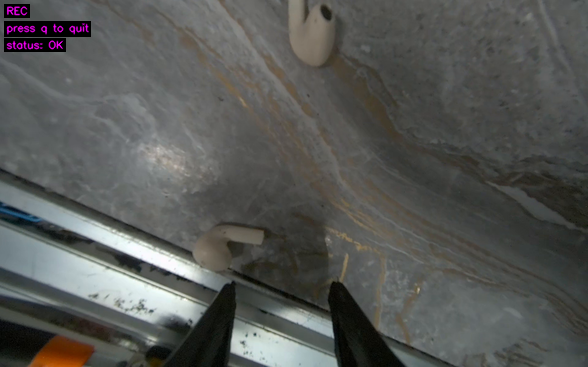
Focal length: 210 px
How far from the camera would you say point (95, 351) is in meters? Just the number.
0.093
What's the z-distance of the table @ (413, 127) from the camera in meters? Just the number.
0.092
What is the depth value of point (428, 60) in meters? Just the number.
0.087
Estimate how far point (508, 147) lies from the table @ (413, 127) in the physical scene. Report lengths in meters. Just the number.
0.048
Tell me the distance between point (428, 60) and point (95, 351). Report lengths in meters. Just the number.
0.191
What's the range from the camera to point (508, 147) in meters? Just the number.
0.096
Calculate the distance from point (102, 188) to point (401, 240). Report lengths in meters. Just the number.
0.143
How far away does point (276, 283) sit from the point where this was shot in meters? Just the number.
0.105
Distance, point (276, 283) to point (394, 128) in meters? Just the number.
0.090
